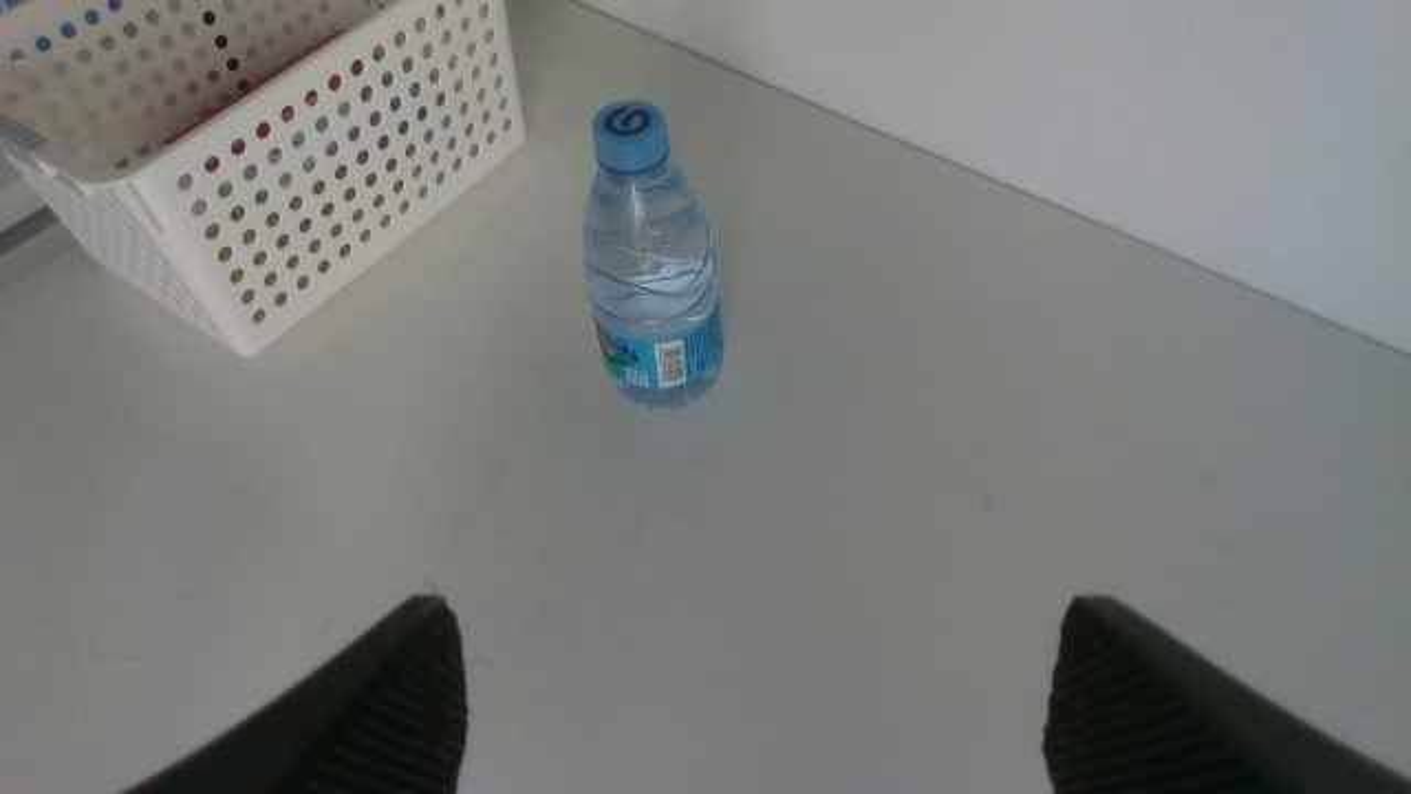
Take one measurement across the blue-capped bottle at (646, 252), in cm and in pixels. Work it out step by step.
True span ≈ 5.9 cm
Opposite edges: (586, 261), (712, 244)
Span in pixels = sqrt((712 - 586)^2 + (261 - 244)^2) = 127 px
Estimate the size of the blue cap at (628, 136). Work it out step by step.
True span ≈ 3.1 cm
Opposite edges: (594, 136), (669, 136)
Span in pixels = 669 - 594 = 75 px
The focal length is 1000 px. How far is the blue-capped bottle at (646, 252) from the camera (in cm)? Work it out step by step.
Distance from the camera = focal length * true span / span in pixels = 1000 * 5.9 / 127 = 46.5 cm
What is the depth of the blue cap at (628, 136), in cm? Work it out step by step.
Distance from the camera = focal length * true span / span in pixels = 1000 * 3.1 / 75 = 41.3 cm
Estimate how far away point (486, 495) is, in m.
0.509
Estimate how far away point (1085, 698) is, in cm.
10.7
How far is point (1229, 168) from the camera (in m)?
0.525
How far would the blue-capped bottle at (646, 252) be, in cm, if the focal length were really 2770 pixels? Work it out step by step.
Distance from the camera = focal length * true span / span in pixels = 2770 * 5.9 / 127 = 128.7 cm
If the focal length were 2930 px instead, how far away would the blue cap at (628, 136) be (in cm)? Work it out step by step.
Distance from the camera = focal length * true span / span in pixels = 2930 * 3.1 / 75 = 121.1 cm
